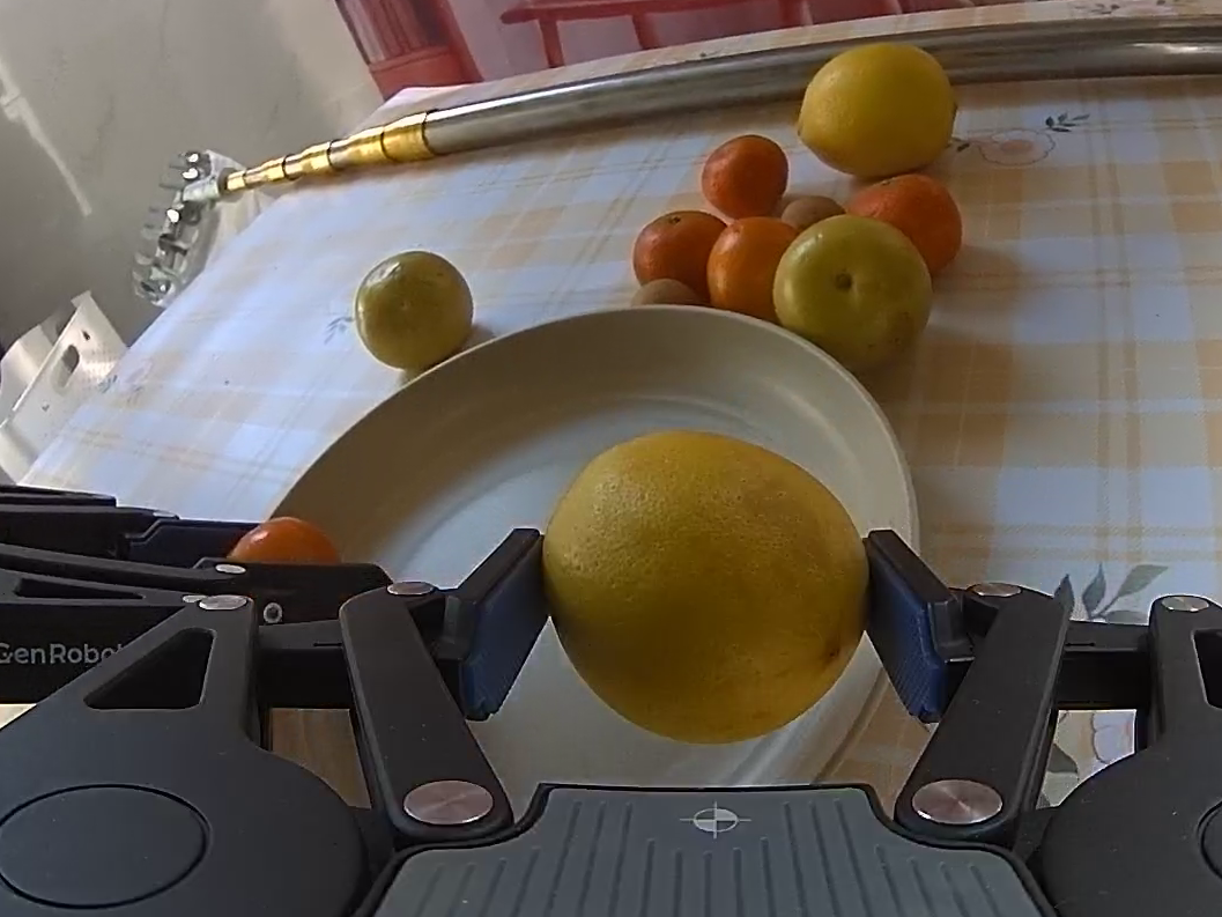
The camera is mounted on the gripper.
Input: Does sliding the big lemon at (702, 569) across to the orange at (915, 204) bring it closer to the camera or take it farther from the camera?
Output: farther
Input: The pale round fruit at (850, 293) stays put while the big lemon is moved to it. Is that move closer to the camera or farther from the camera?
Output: farther
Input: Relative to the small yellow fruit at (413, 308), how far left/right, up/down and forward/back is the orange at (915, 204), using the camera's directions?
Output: right by 178 millimeters, up by 31 millimeters, back by 46 millimeters
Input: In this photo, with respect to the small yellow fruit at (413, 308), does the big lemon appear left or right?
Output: right
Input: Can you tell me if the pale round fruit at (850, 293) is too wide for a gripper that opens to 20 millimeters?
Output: yes
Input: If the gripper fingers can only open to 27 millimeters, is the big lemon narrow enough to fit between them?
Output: no
